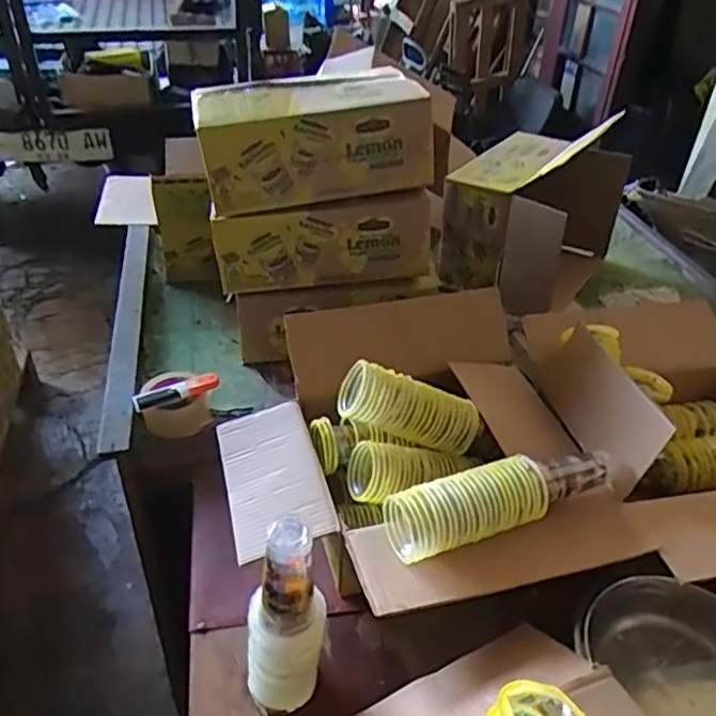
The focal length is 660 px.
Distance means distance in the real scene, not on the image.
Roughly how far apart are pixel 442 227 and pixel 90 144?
6.008 feet

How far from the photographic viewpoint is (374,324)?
36.99 inches

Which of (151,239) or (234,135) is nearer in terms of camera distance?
(234,135)

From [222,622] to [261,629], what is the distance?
0.190 meters

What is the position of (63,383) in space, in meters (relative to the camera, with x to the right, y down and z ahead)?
(-0.953, 0.081, 2.127)

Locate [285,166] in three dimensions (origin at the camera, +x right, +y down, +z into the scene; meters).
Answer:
(-0.104, -0.276, 0.944)

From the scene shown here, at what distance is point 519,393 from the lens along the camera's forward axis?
97.2cm

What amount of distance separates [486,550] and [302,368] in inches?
14.30

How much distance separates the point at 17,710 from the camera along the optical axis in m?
1.324

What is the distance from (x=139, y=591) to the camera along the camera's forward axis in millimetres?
1567

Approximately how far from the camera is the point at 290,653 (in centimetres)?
64.0

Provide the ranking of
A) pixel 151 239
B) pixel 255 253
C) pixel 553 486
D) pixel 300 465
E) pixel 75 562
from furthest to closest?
1. pixel 75 562
2. pixel 151 239
3. pixel 255 253
4. pixel 300 465
5. pixel 553 486

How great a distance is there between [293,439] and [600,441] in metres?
0.396

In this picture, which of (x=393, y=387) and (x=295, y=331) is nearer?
(x=393, y=387)

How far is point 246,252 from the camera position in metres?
1.001

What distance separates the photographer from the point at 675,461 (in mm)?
939

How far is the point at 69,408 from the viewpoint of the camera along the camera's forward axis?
205.6cm

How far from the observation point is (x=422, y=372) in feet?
3.133

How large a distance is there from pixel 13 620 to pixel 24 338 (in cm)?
109.0

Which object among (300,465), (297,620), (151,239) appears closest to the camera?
(297,620)

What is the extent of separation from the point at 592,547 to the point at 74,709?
3.791 ft

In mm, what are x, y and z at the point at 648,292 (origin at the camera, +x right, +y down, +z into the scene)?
(586, -133, 1326)
